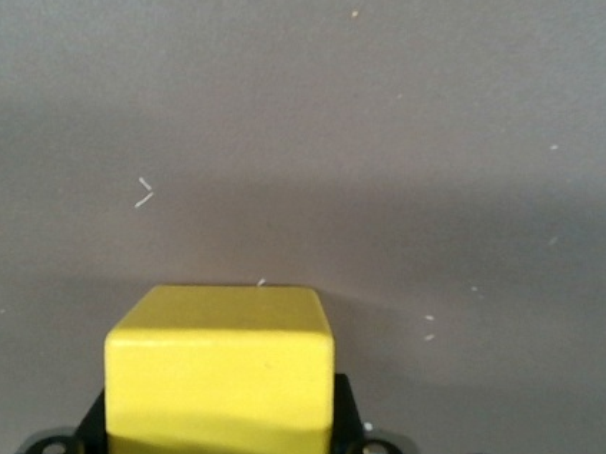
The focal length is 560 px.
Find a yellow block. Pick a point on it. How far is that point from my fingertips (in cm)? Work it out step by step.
Where the fingertips would meet: at (233, 404), depth ≈ 16.4 cm
Yellow block: at (219, 371), depth ≈ 12.2 cm
Forward = object depth - fingertip depth = 12.2 - 16.4 = -4.2 cm
Right of the fingertips ≈ 0.0 cm
Down from the fingertips ≈ -2.2 cm
Distance = √(forward² + right² + down²) = √((-4.2)² + 0.0² + (-2.2)²) = 4.7 cm
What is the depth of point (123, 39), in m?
0.153
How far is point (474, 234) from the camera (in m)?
0.159
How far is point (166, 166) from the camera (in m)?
0.159
